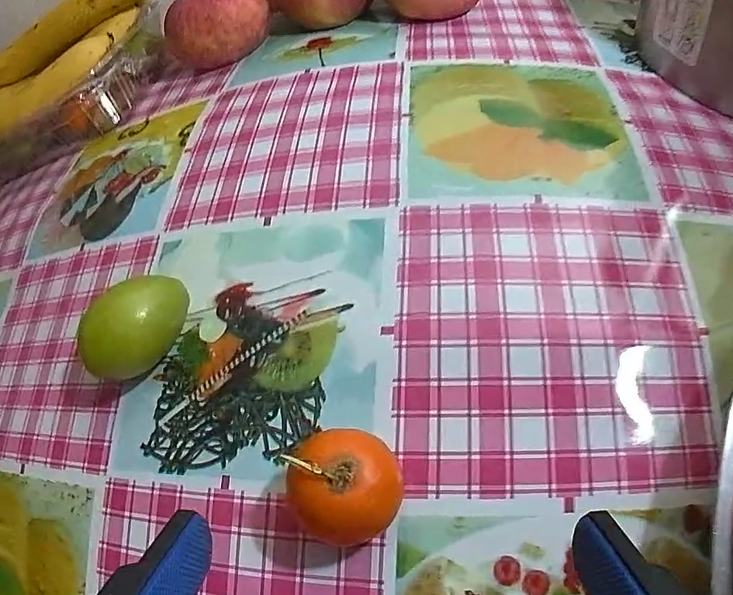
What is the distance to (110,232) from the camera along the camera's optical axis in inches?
9.69

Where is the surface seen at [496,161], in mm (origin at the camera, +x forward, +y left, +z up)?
(215, -60, 66)

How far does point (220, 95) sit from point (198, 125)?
0.034m

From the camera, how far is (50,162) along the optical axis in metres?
0.320

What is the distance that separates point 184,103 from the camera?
30.3 centimetres

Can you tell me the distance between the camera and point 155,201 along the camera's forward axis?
0.817ft

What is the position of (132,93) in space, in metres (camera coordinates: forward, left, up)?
(0.312, 0.178, 0.165)

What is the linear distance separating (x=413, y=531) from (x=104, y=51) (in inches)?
14.58

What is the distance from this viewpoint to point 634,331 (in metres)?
0.161

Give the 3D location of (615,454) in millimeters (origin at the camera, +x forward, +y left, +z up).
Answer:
(141, -86, -51)

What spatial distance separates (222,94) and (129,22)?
0.420 feet

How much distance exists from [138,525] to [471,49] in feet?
1.038

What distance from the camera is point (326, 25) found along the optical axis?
1.030ft

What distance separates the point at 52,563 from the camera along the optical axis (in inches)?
6.15

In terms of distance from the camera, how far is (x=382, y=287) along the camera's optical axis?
7.52 inches

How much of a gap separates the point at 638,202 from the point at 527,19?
18.8 cm

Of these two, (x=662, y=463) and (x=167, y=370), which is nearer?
(x=662, y=463)

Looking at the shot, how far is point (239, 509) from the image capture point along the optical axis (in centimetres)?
15.6

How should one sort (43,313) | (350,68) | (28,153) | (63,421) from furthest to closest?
(28,153), (350,68), (43,313), (63,421)

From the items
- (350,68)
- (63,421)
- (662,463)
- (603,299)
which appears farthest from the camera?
(350,68)

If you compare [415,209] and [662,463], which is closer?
[662,463]

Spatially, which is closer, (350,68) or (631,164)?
(631,164)

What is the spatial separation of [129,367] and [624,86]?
0.300m
